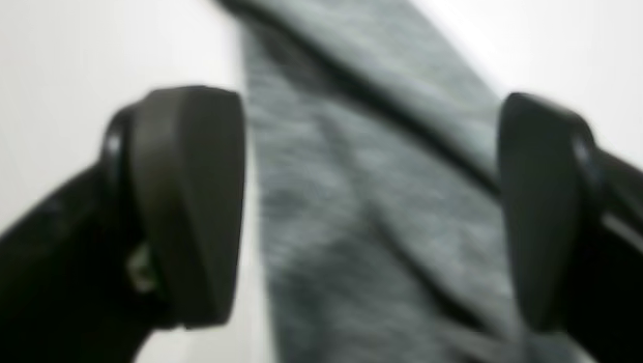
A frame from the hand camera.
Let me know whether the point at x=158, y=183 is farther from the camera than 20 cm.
No
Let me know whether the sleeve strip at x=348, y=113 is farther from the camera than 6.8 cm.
Yes
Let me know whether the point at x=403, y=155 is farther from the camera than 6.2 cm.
Yes
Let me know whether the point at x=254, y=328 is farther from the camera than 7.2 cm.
Yes
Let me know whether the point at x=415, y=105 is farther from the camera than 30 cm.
No
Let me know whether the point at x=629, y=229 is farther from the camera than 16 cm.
No
